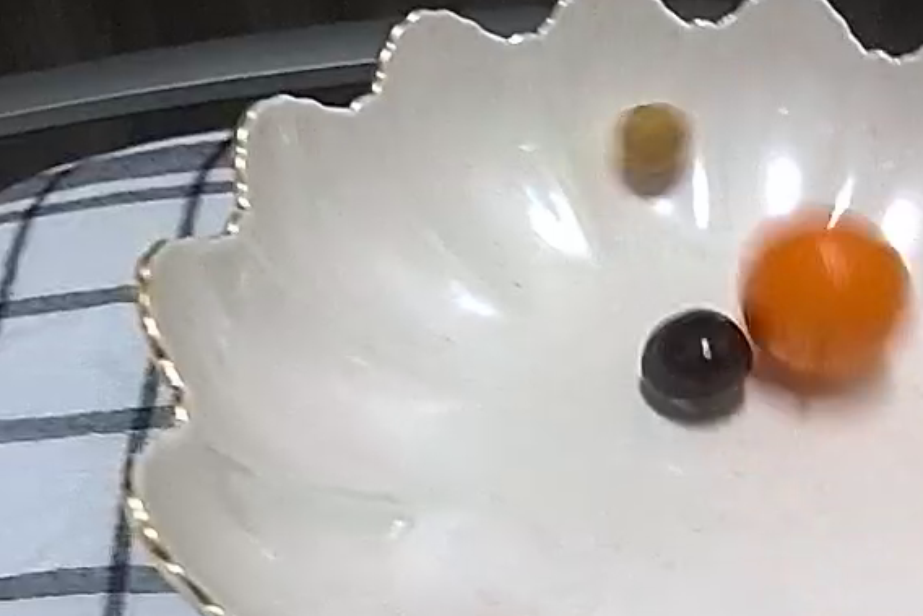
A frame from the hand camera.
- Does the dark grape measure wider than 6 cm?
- Nope.
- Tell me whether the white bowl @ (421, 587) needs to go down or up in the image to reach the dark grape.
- Up.
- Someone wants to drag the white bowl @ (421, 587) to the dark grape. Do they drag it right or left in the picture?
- Right.
